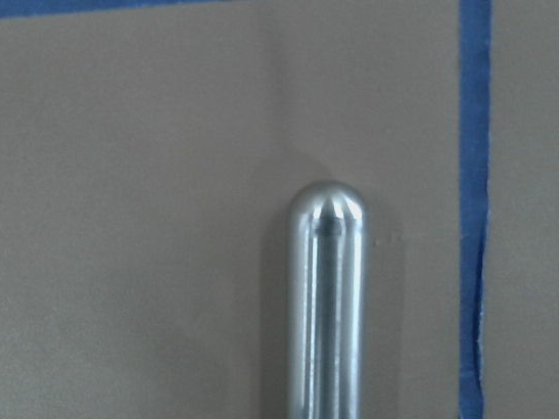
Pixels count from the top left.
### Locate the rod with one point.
(327, 299)

